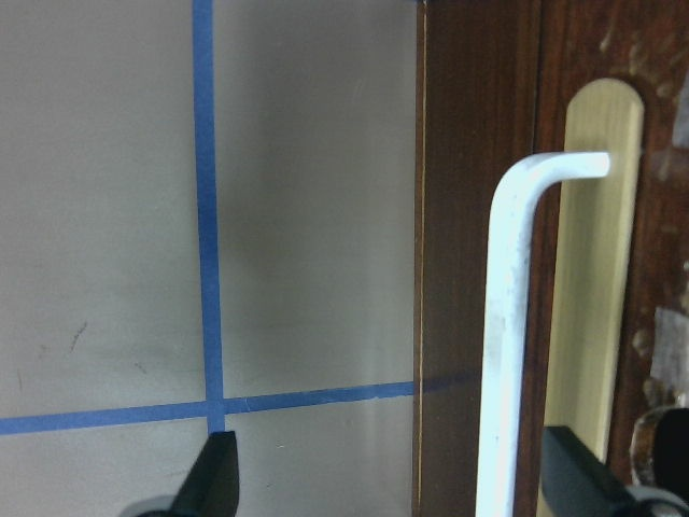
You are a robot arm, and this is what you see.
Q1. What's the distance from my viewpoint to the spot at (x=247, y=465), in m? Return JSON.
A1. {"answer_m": 0.315}

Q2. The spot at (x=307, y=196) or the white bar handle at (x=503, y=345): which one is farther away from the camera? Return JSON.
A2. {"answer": "spot at (x=307, y=196)"}

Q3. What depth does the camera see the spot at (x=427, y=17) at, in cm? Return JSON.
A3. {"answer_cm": 27.1}

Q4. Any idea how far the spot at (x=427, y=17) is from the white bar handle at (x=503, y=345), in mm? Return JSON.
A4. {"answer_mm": 197}

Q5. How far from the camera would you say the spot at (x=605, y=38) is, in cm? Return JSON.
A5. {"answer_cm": 14.8}

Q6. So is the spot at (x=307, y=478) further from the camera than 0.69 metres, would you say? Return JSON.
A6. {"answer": false}

